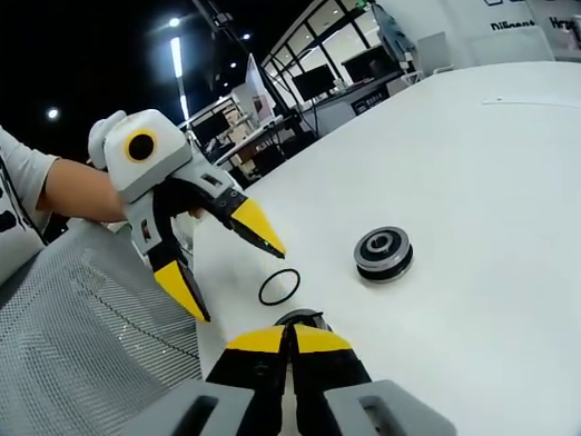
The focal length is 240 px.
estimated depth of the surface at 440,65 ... 1485 millimeters
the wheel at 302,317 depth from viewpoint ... 139 millimeters
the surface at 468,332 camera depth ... 86 millimeters
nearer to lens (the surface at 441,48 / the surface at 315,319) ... The surface at 315,319
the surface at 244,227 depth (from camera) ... 165 millimeters
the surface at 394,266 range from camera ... 143 millimeters
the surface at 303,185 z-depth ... 413 millimeters
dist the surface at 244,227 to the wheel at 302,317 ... 74 millimeters
